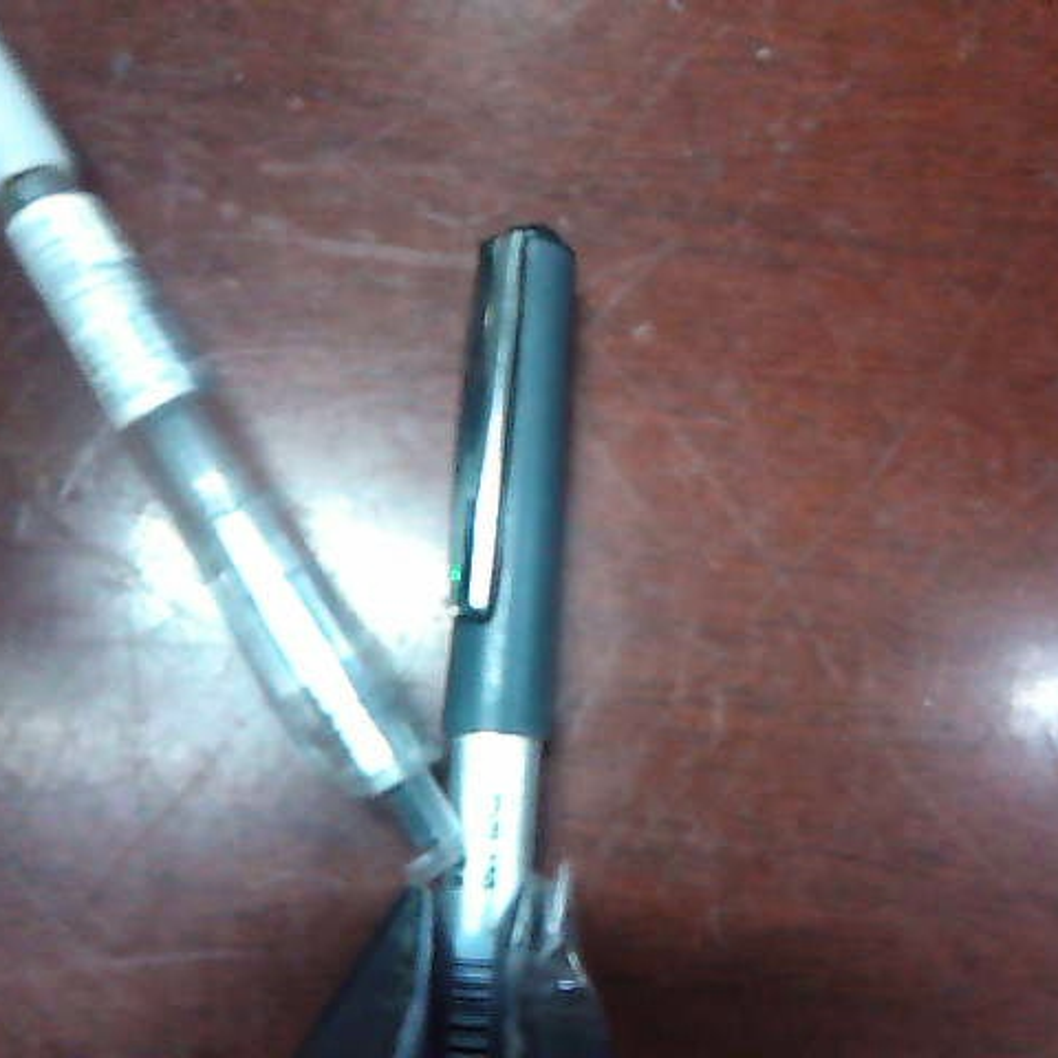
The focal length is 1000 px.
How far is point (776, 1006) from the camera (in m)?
0.108
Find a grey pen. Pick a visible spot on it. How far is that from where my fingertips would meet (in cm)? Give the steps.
Where the fingertips would meet: at (470, 915), depth ≈ 9.6 cm
Grey pen: at (510, 486), depth ≈ 10.6 cm
Forward = object depth - fingertip depth = 10.6 - 9.6 = 1.0 cm
Right of the fingertips ≈ 0.3 cm
Down from the fingertips ≈ -4.1 cm
Total distance = √(forward² + right² + down²) = √(1.0² + 0.3² + (-4.1)²) = 4.2 cm
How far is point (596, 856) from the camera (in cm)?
11.0
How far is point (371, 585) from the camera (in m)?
0.115
